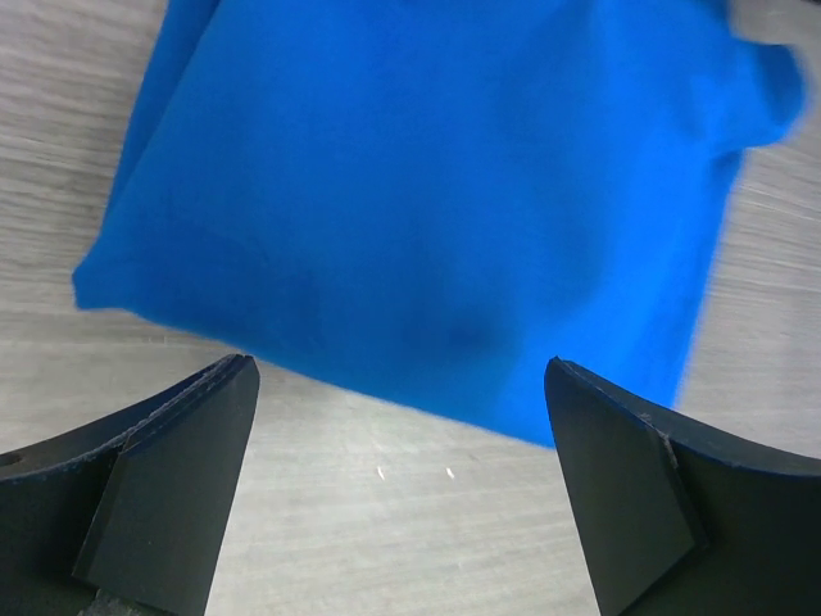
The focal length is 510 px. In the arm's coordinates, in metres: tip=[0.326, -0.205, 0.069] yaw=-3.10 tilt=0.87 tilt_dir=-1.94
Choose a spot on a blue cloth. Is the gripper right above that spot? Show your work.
Blue cloth: at (408, 199)
Where the gripper would land: (354, 350)
Gap right in the picture ~ 0.020 m
Gap up in the picture ~ 0.056 m
Picture right, in the arm's axes = (cos(yaw), sin(yaw)) = (cos(-3.10), sin(-3.10)) = (-0.999, -0.042)
Picture up, in the arm's axes = (-sin(yaw), cos(yaw)) = (0.042, -0.999)
Move = gap right * picture right + gap up * picture up = 0.020 * (-0.999, -0.042) + 0.056 * (0.042, -0.999) = (-0.018, -0.057) m
New position = tip + move = (0.326, -0.205) + (-0.018, -0.057) = (0.308, -0.262) m
Distance to move = sqrt((-0.018)**2 + (-0.057)**2) = 0.060 m
Lined up (within 0.02 m)? 0.060 >= 0.02, so no
